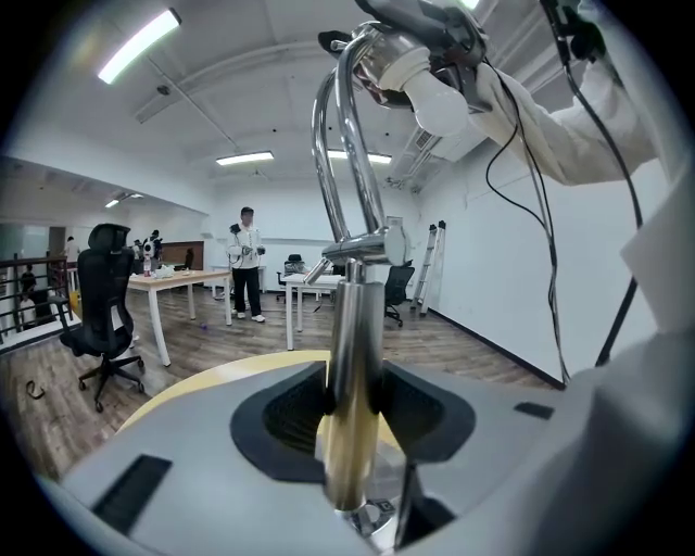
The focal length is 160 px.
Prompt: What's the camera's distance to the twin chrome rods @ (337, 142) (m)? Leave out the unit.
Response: 2.76

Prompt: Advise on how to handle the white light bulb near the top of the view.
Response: Hold it gently without squeezing, since the bulb could break.

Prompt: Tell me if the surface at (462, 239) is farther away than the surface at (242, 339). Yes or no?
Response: yes

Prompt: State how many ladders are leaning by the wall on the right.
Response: One ladder.

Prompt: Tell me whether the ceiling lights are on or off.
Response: The ceiling lights are on.

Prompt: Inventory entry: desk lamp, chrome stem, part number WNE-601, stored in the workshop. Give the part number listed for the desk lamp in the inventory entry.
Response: The part number listed is WNE-601.

